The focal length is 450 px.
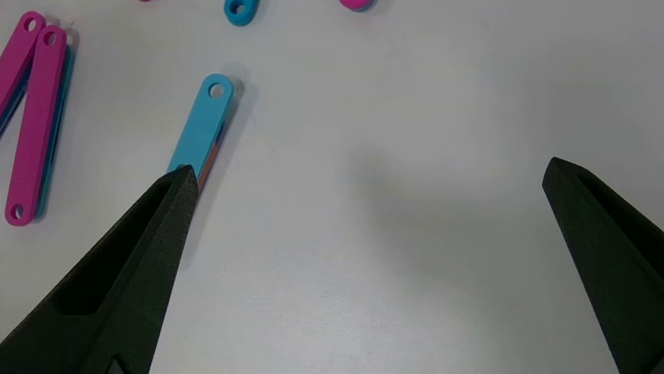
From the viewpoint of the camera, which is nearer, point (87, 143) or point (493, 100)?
point (493, 100)

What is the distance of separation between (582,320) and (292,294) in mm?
145

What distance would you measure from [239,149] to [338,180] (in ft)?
0.205

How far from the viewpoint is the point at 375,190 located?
9.60 inches

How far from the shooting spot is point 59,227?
0.933 ft

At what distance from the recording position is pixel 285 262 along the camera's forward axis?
0.249 meters

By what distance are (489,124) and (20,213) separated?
288mm

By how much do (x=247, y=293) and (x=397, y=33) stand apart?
167mm

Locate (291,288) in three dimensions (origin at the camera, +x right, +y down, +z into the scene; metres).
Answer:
(-0.022, 0.055, 0.246)

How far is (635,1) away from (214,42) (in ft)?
0.763

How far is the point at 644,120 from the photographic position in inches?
8.69

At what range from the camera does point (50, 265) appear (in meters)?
0.282

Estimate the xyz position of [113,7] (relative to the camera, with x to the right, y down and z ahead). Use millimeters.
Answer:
(-144, -118, 300)

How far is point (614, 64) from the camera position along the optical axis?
0.227m

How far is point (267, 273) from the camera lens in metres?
0.250

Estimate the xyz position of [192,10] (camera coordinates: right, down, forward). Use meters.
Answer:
(-0.088, -0.111, 0.286)

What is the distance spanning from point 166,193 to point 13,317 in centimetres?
24.6

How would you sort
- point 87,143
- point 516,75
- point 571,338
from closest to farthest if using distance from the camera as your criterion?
point 571,338, point 516,75, point 87,143

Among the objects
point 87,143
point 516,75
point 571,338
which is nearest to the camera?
point 571,338

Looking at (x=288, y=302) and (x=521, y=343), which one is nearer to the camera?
(x=521, y=343)

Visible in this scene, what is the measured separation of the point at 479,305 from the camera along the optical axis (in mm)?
224

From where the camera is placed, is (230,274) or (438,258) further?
(230,274)

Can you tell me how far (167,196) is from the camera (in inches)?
4.33
